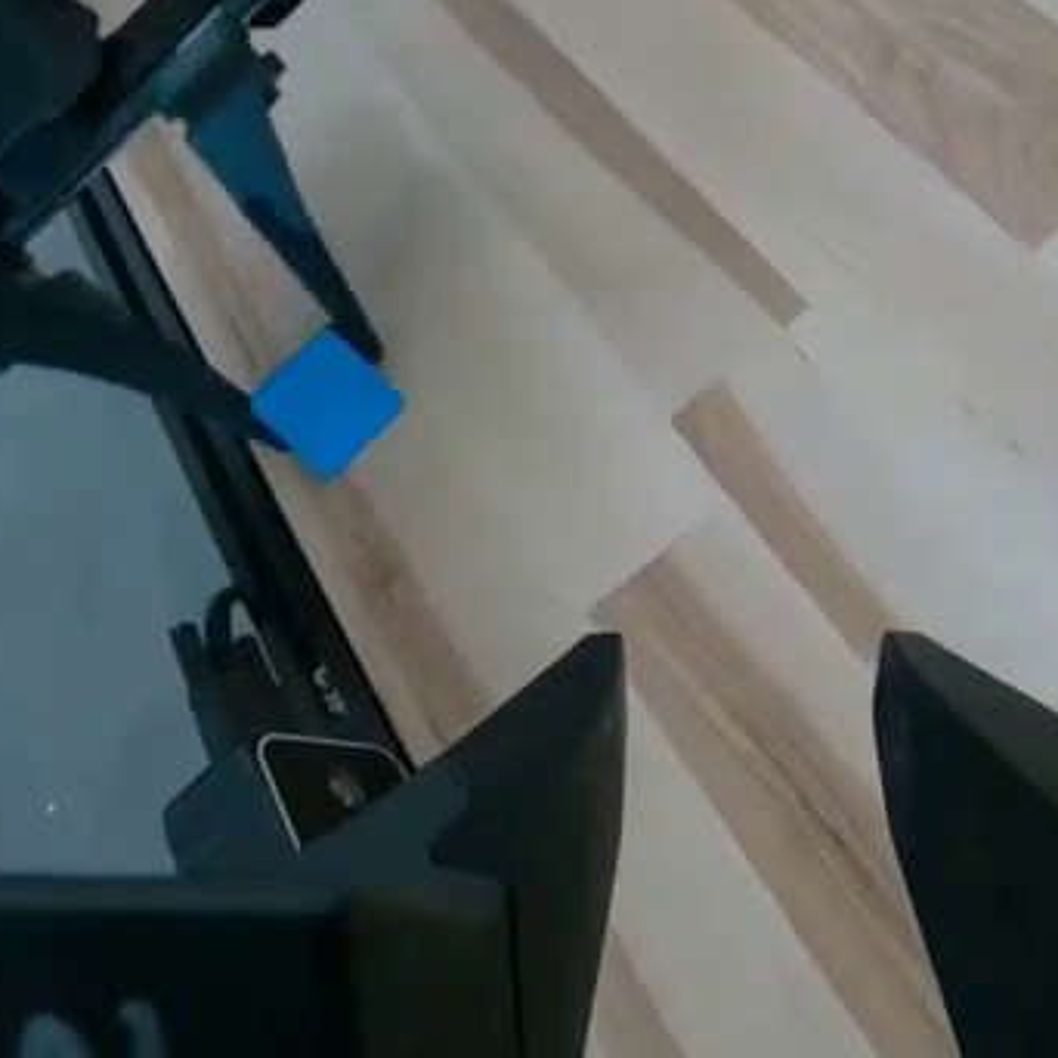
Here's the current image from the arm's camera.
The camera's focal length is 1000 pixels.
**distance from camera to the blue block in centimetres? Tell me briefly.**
Depth: 28.3 cm.

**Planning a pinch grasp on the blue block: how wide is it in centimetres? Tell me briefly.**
Just about 3.2 cm.

